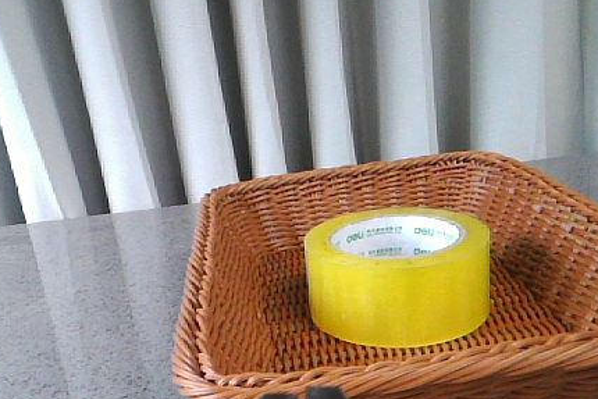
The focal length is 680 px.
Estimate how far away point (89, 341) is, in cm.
45.1
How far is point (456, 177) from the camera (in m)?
0.55
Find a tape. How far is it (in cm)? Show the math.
Pixel: (398, 274)
Endpoints: (308, 277), (488, 277)
Span in the image = 488 − 308 = 180 px
Actual span ≈ 10.2 cm
Distance from the camera = focal length × actual span ÷ span in the image = 680 × 10.2 ÷ 180 = 38.5 cm
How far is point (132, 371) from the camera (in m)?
0.40
